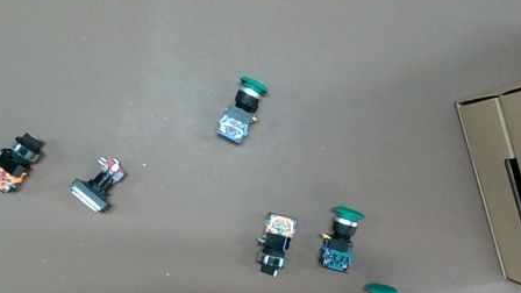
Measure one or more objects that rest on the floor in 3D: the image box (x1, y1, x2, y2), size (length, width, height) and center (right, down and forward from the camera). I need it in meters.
green-topped small robot: [216, 77, 269, 144], [0.077, 0.037, 0.029], [-0.023, -0.043, 0.571] m
green-topped small robot: [319, 206, 364, 272], [0.078, 0.039, 0.028], [0.099, 0.116, 0.573] m

